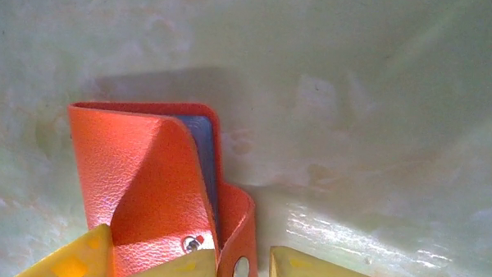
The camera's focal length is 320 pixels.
**Question:** Along the approach axis only, how far from the fingertips to the card holder at pixel <140, 178>?
1: 1.5 cm
2: 2.9 cm
3: 0.8 cm
**Answer:** 2

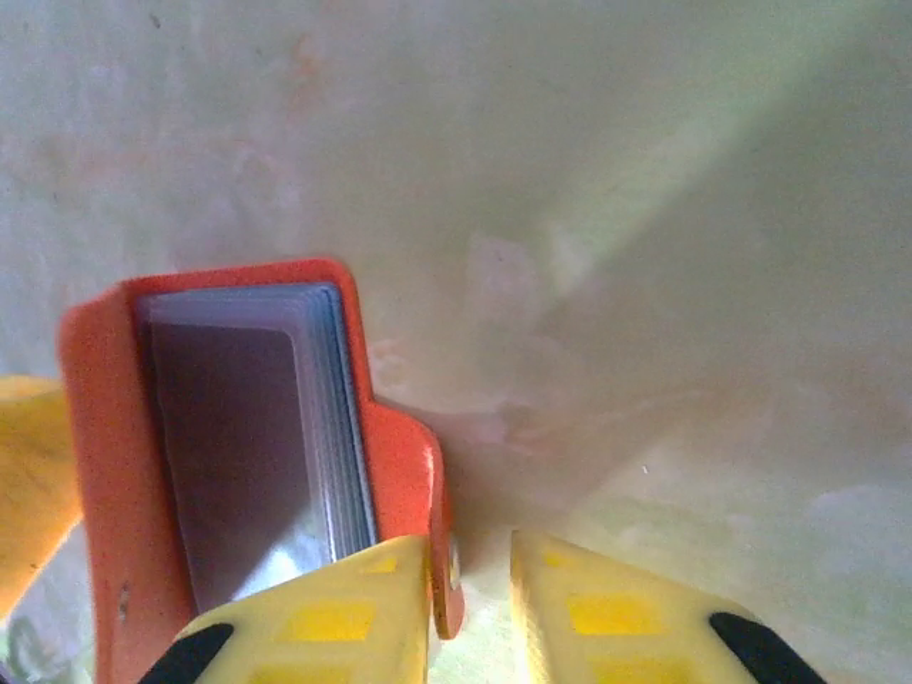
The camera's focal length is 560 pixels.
**Question:** Along the approach axis only, how far from the fingertips to the card holder at pixel <116, 472>?
1: 5.5 cm
2: 1.5 cm
3: 10.6 cm
4: 2.8 cm
**Answer:** 4

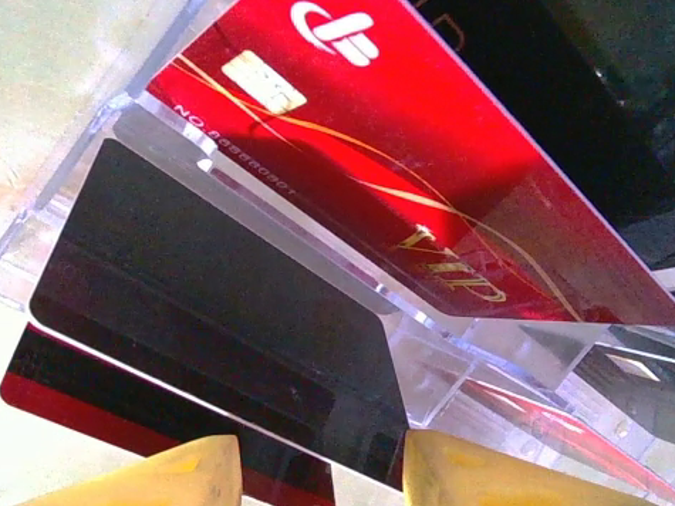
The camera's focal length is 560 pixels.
**Question:** Along the approach axis only, how far from the fingertips to the credit cards at pixel <394, 171> in centimeters?
**Answer:** 1.2 cm

